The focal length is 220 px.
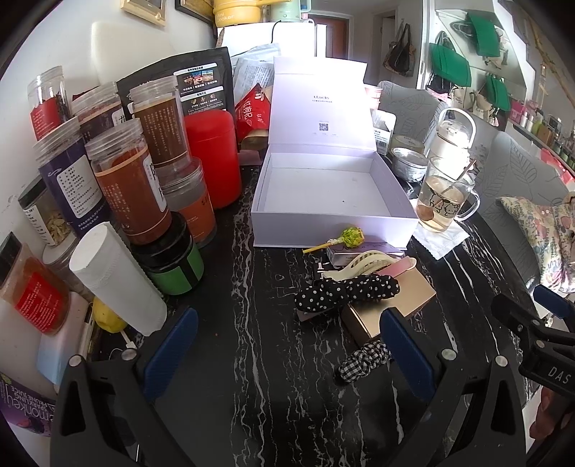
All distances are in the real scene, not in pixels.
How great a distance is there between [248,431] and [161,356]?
0.489 ft

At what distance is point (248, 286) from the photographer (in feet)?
0.840

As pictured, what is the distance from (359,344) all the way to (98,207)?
0.980ft

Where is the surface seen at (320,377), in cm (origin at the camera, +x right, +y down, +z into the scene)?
(3.2, 12.9, 18.2)

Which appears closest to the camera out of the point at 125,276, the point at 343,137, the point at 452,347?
the point at 125,276

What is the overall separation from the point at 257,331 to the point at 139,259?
0.479 ft

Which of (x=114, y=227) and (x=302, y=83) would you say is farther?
(x=302, y=83)

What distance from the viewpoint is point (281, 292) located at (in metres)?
0.250

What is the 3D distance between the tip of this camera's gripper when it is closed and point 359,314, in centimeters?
9.5

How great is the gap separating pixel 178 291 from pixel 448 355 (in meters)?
0.259

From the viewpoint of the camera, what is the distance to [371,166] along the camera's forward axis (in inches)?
16.64

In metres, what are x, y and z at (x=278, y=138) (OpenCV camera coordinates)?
(-0.015, -0.208, 0.404)

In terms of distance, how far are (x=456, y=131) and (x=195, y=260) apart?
1.729ft

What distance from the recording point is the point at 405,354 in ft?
0.249

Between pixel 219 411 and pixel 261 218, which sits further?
pixel 261 218

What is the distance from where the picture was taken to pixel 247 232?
31.8 centimetres

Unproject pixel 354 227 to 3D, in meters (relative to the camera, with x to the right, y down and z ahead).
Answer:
(0.080, -0.018, 0.253)

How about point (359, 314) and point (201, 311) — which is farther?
point (201, 311)

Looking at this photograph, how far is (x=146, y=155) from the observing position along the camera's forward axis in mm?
157

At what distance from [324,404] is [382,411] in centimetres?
5.9

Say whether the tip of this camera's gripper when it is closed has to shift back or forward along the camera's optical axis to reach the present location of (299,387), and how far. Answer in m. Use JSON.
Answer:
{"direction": "forward", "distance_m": 0.046}

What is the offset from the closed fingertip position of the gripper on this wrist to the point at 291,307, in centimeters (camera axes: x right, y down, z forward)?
(0.6, 3.6, 10.6)

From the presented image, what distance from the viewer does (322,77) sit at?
419 mm

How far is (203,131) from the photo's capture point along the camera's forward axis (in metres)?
0.256

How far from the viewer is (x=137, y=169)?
0.493 ft

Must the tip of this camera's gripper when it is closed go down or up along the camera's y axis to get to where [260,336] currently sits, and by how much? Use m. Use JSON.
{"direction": "down", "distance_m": 0.061}

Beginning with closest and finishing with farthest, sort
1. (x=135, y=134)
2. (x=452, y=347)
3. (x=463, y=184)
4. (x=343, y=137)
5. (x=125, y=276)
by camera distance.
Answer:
(x=135, y=134) < (x=125, y=276) < (x=452, y=347) < (x=463, y=184) < (x=343, y=137)
